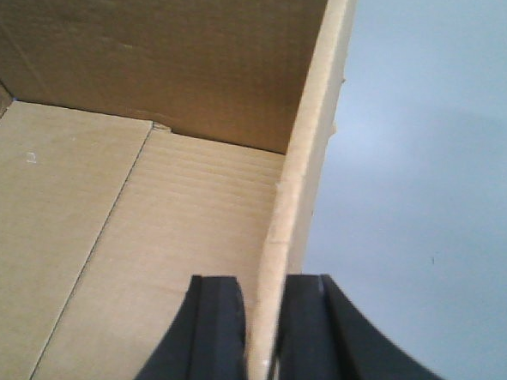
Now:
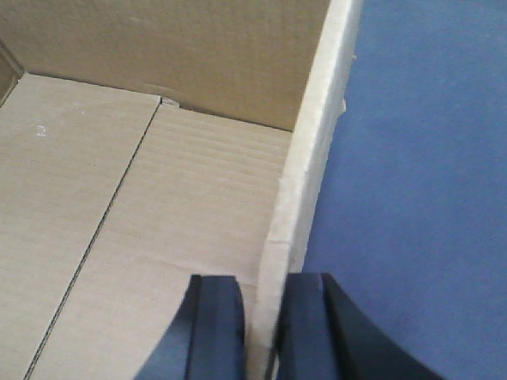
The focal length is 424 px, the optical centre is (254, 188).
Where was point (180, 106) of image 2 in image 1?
[172, 131]
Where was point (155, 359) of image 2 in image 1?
on the gripper
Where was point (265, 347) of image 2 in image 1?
moved
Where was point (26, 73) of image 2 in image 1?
[14, 100]
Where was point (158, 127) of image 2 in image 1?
[151, 155]
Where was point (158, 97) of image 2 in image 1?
[149, 122]
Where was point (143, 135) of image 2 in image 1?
[136, 163]
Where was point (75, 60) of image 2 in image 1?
[65, 88]
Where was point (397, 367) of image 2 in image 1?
on the gripper
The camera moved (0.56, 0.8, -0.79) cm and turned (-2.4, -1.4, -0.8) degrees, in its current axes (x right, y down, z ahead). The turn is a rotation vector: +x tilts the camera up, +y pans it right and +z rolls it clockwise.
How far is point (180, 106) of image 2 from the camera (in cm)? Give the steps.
Same point in image 1: (172, 131)
Lens distortion: small
Without the rotation = (172, 131) rotated by (2.4, 1.4, 0.8) degrees = (183, 112)
Disparity in y = 112 − 106 = 6 px, too small to triangulate
Estimated depth ≈ 36.6 cm
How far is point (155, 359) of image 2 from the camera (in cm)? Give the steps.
Same point in image 1: it moves with the camera, so can't triangulate
Estimated depth ≈ 7.7 cm
